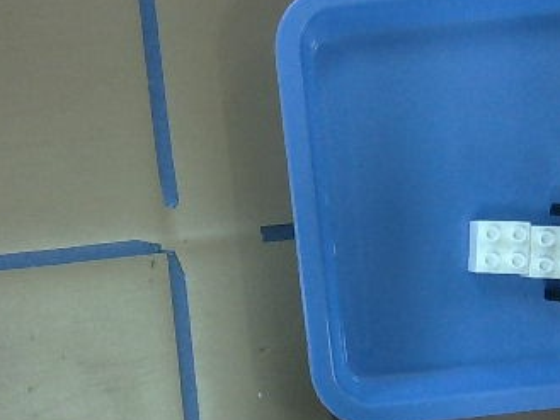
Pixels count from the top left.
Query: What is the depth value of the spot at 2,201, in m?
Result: Around 0.500 meters.
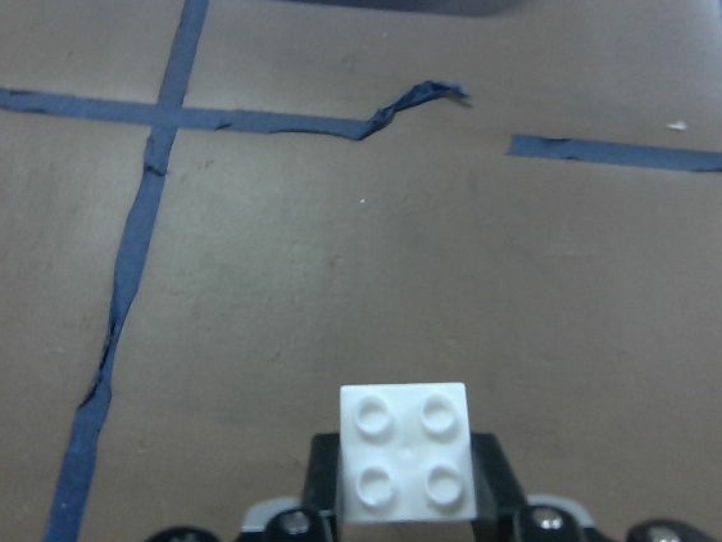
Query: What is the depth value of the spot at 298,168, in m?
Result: Around 0.227 meters.
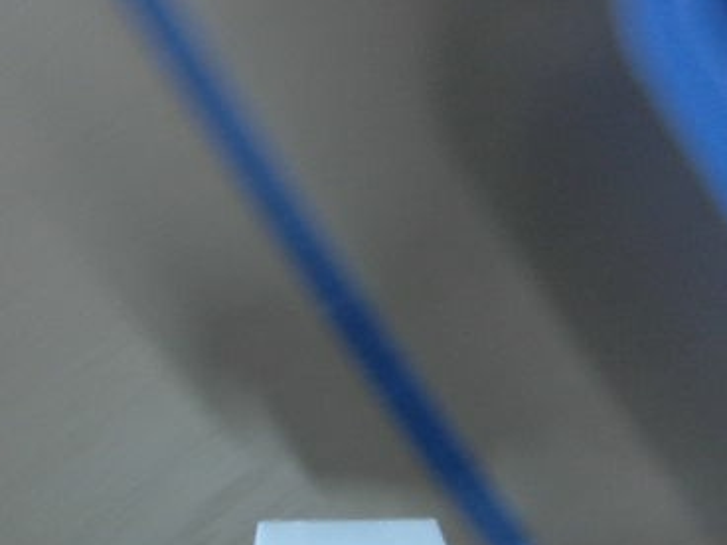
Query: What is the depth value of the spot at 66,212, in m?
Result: Around 0.226 meters.
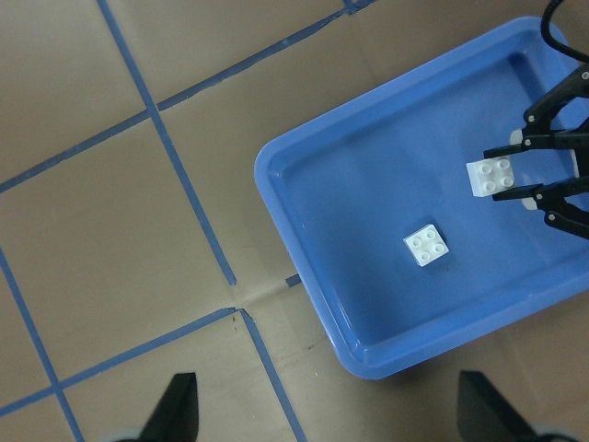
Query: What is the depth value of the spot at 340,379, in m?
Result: Around 0.463 meters.
